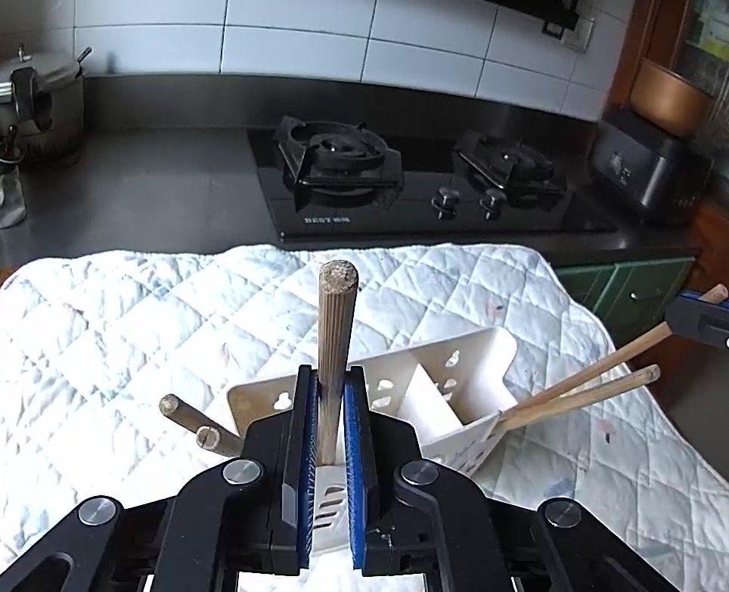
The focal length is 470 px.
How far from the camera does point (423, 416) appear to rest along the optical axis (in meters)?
0.299

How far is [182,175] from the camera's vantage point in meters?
0.736

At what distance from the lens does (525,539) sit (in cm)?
7.2

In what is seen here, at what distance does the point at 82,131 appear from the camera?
74.2 centimetres

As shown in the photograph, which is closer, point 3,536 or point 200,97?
point 3,536

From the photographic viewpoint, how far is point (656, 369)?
0.178 metres

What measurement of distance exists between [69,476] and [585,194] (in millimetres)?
1164

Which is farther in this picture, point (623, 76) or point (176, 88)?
point (623, 76)

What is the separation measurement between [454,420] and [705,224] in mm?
1180

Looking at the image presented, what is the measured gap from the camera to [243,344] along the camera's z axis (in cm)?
44.3

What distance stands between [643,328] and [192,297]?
1183mm

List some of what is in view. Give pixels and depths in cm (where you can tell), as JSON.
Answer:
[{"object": "white slotted utensil holder", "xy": [448, 387]}, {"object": "pot", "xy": [40, 100]}, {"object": "gas hob", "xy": [403, 183], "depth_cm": 83.7}, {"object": "wooden chopstick", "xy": [336, 334]}, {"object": "quilted cloth", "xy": [146, 349], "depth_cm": 41.0}]

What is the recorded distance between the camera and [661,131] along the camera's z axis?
892mm

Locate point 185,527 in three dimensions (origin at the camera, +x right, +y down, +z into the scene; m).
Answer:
(-0.028, 0.039, 0.066)

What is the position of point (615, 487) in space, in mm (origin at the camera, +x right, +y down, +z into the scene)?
(249, 191, 385)

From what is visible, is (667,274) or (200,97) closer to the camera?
(200,97)

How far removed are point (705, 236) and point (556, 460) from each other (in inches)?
40.21

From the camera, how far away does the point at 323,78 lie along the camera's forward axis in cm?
96.8
